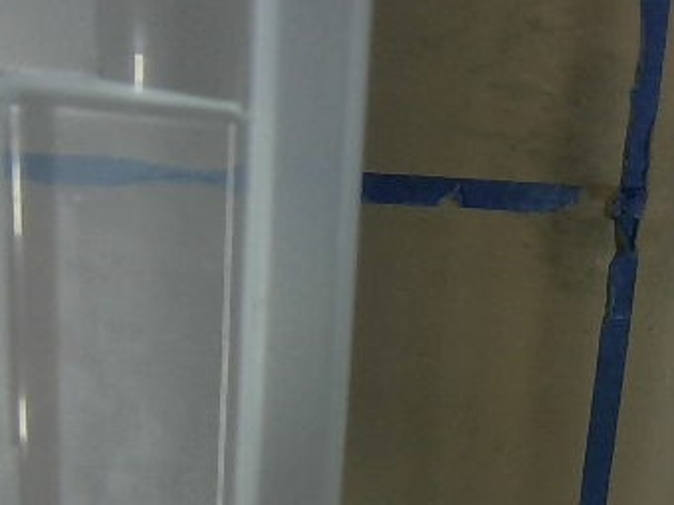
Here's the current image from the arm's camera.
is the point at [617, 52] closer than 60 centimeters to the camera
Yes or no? yes
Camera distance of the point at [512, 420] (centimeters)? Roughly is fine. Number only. 32
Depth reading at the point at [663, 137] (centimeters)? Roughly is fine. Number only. 29
